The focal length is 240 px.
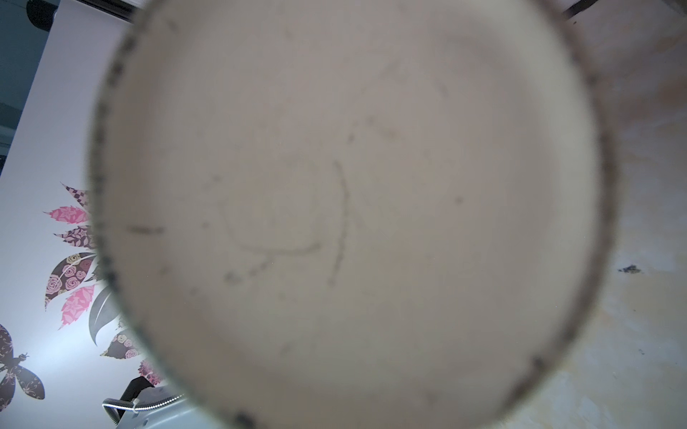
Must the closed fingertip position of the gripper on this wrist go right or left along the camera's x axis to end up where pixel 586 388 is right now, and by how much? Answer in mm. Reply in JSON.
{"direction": "right", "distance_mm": 221}

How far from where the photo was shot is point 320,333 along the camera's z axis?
0.238 feet

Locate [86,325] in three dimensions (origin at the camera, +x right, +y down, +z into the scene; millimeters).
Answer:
(-631, 293, 613)

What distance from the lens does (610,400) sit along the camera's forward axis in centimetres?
19.5

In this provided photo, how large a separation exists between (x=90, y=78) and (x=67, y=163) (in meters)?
0.213

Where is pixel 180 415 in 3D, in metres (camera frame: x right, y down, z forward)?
(-0.188, 0.245, 0.296)

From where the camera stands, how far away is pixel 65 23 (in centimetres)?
60.6

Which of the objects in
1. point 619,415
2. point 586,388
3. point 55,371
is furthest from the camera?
point 55,371

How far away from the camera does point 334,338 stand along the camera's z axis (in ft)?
0.279

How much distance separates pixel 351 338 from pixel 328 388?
0.014 metres

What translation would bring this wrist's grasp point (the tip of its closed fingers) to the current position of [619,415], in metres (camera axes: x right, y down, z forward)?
(0.225, 0.105, 0.095)

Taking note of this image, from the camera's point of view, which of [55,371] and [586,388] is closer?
[586,388]

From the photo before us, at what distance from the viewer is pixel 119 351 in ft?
2.062

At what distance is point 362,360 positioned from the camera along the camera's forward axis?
71mm

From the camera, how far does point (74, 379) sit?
1.991 ft

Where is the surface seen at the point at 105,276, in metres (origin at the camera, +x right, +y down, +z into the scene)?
(-0.076, 0.023, 0.080)

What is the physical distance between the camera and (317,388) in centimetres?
6.5

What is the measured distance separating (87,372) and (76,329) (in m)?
0.107

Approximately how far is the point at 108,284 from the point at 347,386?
0.082 m

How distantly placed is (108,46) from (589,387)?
3.467ft

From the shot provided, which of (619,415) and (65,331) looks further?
(65,331)

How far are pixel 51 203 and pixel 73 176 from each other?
78mm

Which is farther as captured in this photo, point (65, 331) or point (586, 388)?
point (65, 331)

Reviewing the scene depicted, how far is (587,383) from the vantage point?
8.28 inches

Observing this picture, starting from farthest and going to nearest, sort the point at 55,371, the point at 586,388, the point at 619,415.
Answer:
the point at 55,371 > the point at 586,388 > the point at 619,415

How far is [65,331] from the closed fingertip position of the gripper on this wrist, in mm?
879
